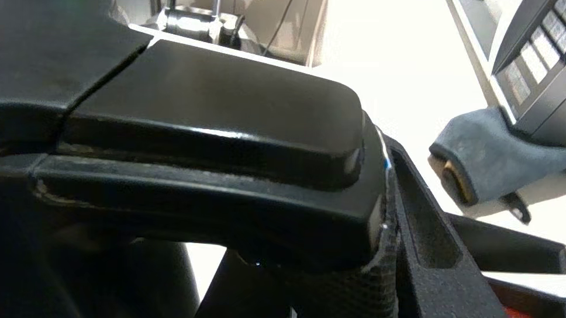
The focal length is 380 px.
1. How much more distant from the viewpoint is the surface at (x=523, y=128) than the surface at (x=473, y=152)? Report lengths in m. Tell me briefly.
Just about 0.057 meters.
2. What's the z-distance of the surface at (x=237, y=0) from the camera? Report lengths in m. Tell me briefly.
The surface at (x=237, y=0) sits about 1.401 meters away.
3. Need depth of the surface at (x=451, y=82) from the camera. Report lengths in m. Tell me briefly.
It's roughly 0.519 meters from the lens.
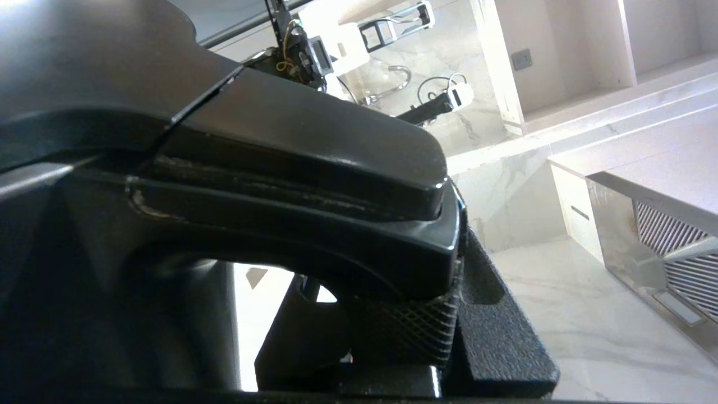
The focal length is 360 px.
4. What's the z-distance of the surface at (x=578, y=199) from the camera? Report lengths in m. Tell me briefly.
The surface at (x=578, y=199) sits about 1.162 meters away.
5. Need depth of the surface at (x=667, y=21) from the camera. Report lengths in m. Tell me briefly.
It's roughly 1.375 meters from the lens.
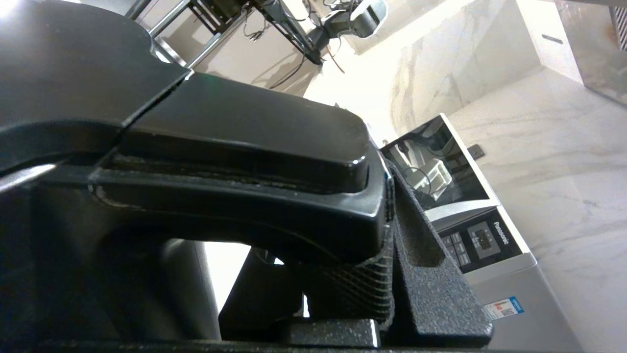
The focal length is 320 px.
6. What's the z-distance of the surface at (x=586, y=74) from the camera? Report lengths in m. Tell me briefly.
The surface at (x=586, y=74) sits about 0.929 meters away.
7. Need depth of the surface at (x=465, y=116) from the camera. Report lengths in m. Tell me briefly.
It's roughly 1.277 meters from the lens.
